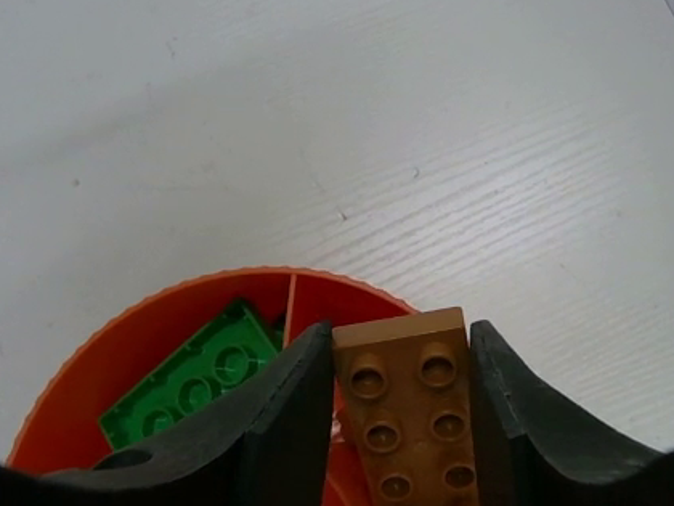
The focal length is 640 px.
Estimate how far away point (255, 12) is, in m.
0.301
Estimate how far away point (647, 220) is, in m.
0.275
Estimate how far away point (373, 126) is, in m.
0.287
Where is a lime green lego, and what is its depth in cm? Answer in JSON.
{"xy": [235, 344], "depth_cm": 20.3}
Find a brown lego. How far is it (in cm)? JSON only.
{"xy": [401, 368], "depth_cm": 13.9}
